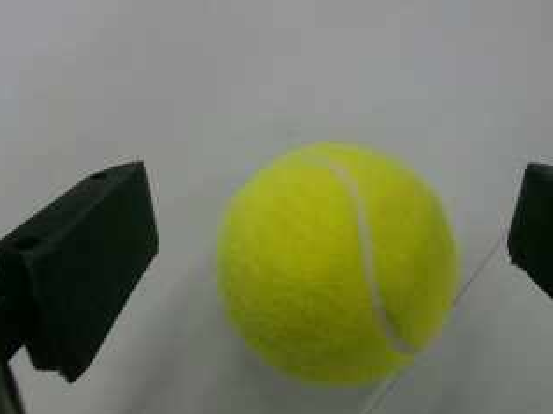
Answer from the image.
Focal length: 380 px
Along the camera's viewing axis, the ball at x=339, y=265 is 8.1 cm out.
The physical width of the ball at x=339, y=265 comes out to 5.9 cm.
